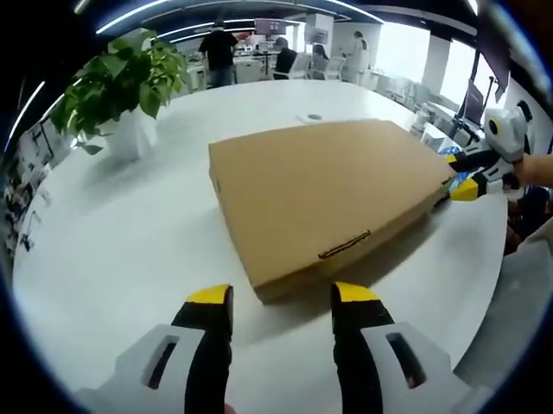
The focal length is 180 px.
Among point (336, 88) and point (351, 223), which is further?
point (336, 88)

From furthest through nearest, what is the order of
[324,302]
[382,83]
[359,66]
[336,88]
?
[382,83] → [359,66] → [336,88] → [324,302]

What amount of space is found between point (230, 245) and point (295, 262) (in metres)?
0.125

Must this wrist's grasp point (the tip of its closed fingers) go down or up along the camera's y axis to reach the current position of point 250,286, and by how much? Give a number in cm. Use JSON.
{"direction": "down", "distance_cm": 3.2}

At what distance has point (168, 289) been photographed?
156mm

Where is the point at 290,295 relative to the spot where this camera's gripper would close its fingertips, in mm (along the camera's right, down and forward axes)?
(10, 38, 40)

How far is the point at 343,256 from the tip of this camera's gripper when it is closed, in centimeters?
4.7

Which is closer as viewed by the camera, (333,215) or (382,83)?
(333,215)

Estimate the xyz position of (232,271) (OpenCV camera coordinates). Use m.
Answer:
(-0.054, 0.070, 0.179)

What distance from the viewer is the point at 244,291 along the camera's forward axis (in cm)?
16.5

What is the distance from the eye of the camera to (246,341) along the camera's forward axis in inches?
5.18

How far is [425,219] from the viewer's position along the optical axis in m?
0.230

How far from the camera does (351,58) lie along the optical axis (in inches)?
97.15

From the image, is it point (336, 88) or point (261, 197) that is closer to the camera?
point (261, 197)

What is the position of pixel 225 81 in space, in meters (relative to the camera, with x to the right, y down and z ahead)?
(-0.827, -1.798, 2.103)

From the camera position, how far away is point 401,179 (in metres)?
0.147

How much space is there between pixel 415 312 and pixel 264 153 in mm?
241

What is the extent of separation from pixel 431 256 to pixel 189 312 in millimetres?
281

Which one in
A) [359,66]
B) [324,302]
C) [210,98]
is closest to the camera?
[324,302]

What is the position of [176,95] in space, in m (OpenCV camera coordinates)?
(-1.623, -1.684, 2.057)

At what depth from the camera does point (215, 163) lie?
0.155 meters

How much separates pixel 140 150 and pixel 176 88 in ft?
0.591

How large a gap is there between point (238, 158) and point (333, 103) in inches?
21.94

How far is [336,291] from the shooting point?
0.097 metres

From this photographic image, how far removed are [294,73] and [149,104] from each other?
2.504 m

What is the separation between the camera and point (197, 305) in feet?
0.245

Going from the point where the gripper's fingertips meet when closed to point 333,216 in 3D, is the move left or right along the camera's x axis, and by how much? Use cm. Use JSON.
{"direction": "right", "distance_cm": 3.6}
